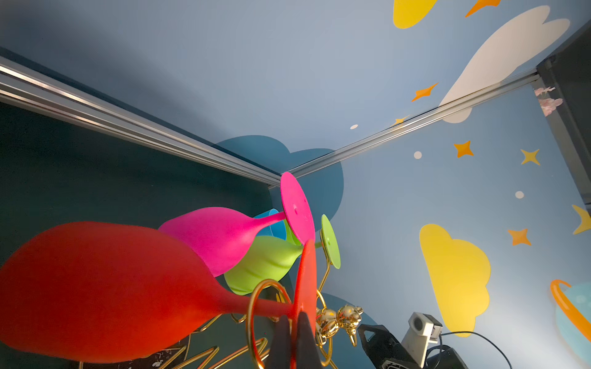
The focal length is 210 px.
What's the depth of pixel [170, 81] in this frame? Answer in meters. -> Depth: 0.321 m.
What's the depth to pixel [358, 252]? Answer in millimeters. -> 813 mm.
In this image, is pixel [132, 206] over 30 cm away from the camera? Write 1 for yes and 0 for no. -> 1
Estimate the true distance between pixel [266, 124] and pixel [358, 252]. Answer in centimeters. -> Approximately 56.9 cm.
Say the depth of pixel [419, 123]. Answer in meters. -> Depth: 0.728 m.
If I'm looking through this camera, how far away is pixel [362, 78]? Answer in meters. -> Estimated at 0.438 m.
